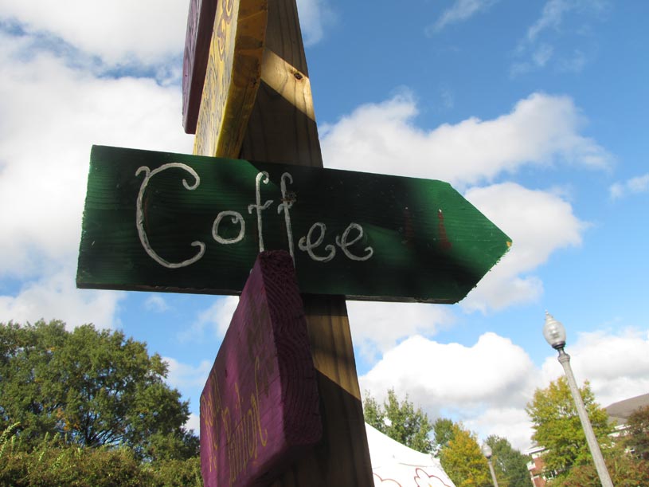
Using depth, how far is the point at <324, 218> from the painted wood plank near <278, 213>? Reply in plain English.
distance from the point at <324, 218> to the painted wood plank near <278, 213> is roughly 2.3 in
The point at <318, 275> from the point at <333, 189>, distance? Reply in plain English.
Between the point at <318, 275> and the point at <333, 189>, the distance is 4.4 in.
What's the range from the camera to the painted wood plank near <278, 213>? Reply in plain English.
The distance between the camera and the painted wood plank near <278, 213> comes out to 31.7 in.
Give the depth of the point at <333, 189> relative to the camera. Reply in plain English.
In camera coordinates, the point at <333, 189> has a depth of 32.2 in.
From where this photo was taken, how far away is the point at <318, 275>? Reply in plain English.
In this image, the depth of the point at <318, 275> is roughly 31.7 in.
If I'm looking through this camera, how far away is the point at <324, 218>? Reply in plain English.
The estimated depth of the point at <324, 218> from the camera is 31.9 in.
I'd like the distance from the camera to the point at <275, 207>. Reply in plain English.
The z-distance from the camera to the point at <275, 207> is 31.8 in.
